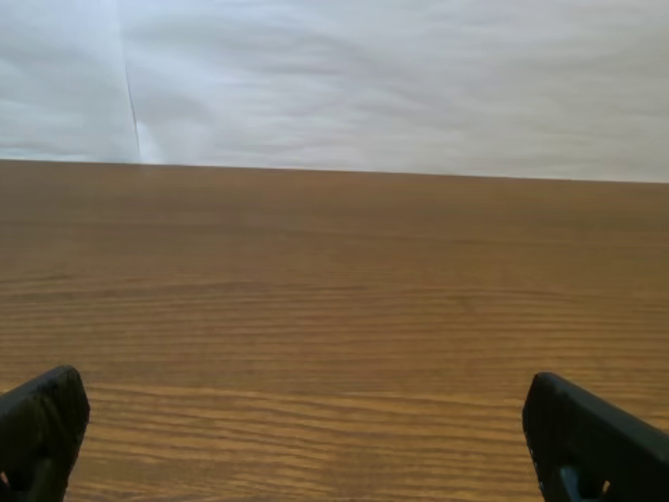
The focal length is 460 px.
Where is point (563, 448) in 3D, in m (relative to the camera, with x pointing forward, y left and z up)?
(0.087, -0.042, -0.037)

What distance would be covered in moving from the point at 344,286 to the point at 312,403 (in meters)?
0.14

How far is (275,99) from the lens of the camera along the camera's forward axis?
582mm

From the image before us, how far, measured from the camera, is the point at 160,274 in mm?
411

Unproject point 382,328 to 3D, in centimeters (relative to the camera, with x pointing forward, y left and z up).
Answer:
(37.1, -3.8, -6.2)

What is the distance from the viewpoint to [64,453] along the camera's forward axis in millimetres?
86

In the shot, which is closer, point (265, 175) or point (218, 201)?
point (218, 201)

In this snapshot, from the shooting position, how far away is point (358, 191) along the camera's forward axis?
58.3cm

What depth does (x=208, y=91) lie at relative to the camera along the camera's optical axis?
573mm

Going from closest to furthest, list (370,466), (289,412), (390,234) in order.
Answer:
(370,466), (289,412), (390,234)

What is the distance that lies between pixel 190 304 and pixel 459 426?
227 millimetres

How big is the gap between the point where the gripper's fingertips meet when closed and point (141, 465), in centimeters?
20.7

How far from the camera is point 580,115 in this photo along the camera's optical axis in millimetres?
611

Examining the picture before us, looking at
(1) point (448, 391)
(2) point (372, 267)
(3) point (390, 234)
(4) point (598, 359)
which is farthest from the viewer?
(3) point (390, 234)

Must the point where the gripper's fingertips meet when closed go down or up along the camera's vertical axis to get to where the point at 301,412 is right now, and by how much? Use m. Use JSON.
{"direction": "down", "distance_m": 0.073}

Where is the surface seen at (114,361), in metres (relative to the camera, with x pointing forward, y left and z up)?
(0.317, 0.159, -0.080)

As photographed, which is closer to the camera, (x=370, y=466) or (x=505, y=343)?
(x=370, y=466)

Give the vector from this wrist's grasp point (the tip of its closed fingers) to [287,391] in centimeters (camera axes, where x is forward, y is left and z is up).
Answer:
(20.8, 2.5, -6.4)

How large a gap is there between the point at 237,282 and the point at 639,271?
39.4 cm

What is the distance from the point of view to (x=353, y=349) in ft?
1.14

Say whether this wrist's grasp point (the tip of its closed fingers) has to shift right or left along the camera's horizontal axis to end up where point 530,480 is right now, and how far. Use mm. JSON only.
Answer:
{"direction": "right", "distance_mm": 119}

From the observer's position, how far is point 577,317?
40.2cm

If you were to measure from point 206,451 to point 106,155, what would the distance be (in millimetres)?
493

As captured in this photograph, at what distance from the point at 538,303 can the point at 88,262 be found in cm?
41.5

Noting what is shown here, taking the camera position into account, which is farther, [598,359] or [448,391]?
[598,359]

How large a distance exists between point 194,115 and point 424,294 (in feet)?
1.26

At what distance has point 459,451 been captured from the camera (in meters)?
0.28
